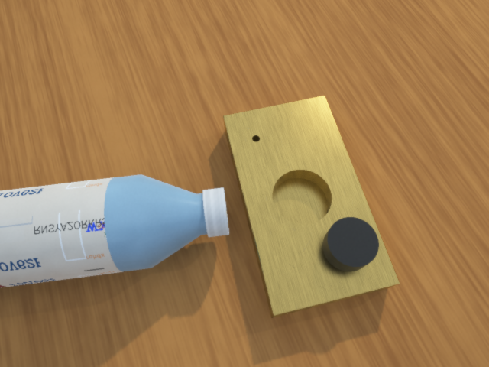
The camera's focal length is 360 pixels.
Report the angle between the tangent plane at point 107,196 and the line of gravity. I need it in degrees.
75

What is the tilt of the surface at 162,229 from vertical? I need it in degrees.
47

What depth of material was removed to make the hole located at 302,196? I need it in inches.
0.6

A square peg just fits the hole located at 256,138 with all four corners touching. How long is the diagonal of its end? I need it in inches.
0.2

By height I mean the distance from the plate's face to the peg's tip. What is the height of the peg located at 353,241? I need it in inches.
0.6

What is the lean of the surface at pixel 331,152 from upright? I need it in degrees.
90

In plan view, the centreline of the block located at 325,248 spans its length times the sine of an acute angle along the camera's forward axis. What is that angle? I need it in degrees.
77

